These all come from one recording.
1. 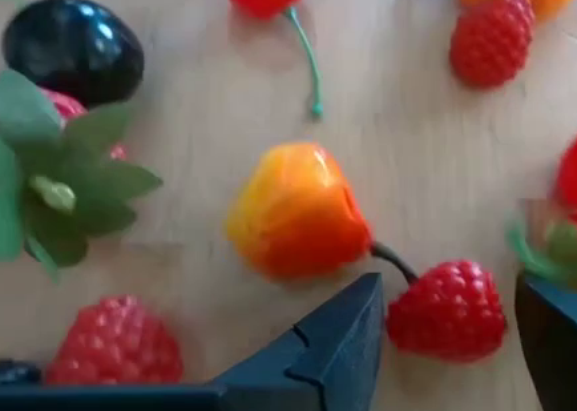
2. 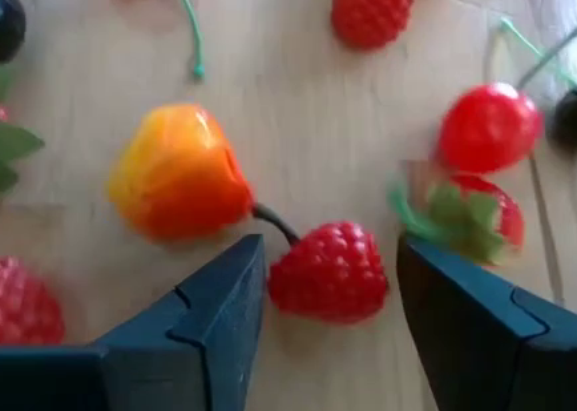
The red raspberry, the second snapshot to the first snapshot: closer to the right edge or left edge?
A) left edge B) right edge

B)

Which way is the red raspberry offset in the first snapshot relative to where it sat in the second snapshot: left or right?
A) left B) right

B)

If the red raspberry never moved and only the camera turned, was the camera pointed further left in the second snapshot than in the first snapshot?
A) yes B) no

B)

